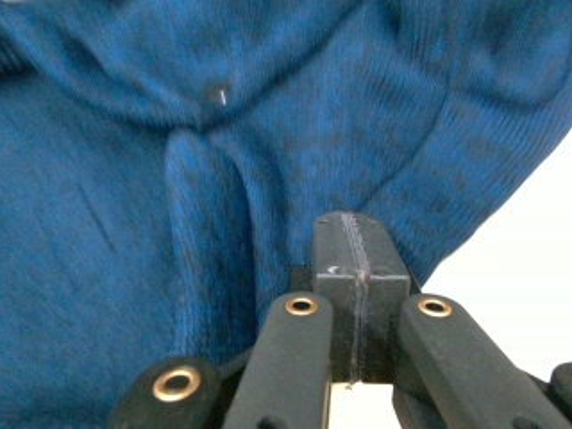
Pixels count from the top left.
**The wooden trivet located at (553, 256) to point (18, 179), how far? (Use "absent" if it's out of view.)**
absent

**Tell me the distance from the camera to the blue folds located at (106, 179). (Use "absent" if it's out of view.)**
~148 millimetres

